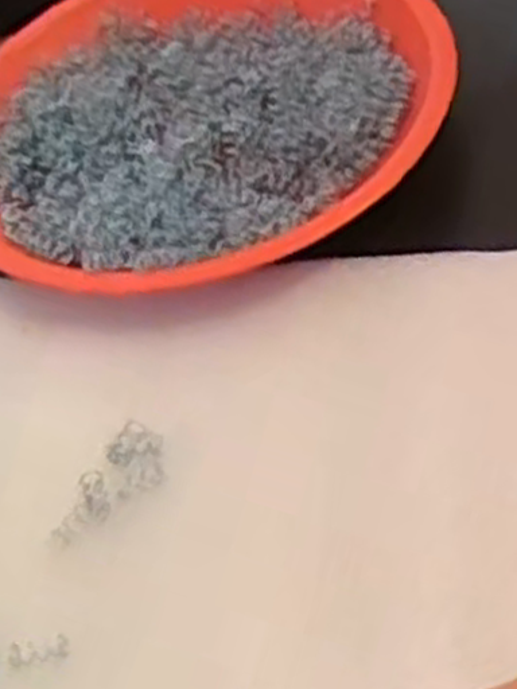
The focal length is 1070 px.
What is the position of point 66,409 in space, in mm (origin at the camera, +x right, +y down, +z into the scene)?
(-59, 21, 339)

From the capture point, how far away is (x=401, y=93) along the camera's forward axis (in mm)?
396

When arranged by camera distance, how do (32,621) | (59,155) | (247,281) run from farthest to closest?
(59,155) > (247,281) > (32,621)

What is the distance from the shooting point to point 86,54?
461mm

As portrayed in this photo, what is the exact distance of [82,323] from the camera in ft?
1.17

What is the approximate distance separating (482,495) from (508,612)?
0.04m

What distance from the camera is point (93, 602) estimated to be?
0.30 metres

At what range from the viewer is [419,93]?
0.39 metres

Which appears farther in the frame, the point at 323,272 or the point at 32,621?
the point at 323,272

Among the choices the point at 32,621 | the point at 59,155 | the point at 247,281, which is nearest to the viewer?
the point at 32,621

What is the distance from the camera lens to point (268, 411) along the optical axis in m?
0.33

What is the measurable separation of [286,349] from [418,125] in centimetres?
9.8

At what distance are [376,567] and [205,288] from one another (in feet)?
0.37

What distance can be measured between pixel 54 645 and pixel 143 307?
0.12 meters

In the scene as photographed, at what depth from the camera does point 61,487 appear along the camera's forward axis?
322mm

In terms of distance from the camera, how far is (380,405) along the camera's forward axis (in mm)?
329

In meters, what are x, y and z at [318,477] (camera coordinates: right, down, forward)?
(0.018, 0.040, 0.316)

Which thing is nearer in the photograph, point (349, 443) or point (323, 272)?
point (349, 443)

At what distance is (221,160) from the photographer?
40.8cm

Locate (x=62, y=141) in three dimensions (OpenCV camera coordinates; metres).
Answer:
(-0.073, -0.075, 0.426)

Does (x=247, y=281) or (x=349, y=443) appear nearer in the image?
(x=349, y=443)

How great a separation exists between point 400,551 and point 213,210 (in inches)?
5.81

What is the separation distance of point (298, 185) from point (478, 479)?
13.6 centimetres
